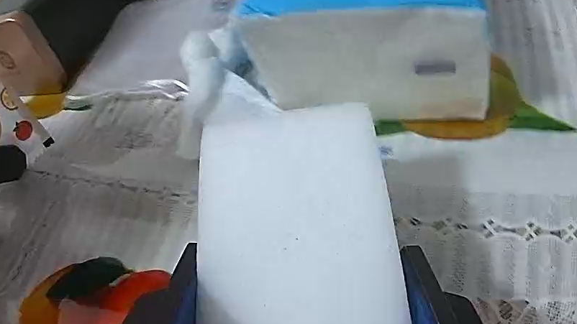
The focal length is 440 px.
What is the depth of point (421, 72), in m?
0.157
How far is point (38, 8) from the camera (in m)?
0.232
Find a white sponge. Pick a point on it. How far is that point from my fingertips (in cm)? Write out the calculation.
Where the fingertips would meet: at (308, 264), depth: about 12.9 cm
White sponge: at (304, 317), depth: about 9.4 cm
Ahead = object depth - fingertip depth = 9.4 - 12.9 = -3.5 cm
Right of the fingertips: about -0.1 cm
Down from the fingertips: about 0.3 cm
Distance = sqrt(ahead^2 + right^2 + down^2) = sqrt((-3.5)^2 + (-0.1)^2 + 0.3^2) = 3.5 cm
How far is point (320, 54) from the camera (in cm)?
16.0
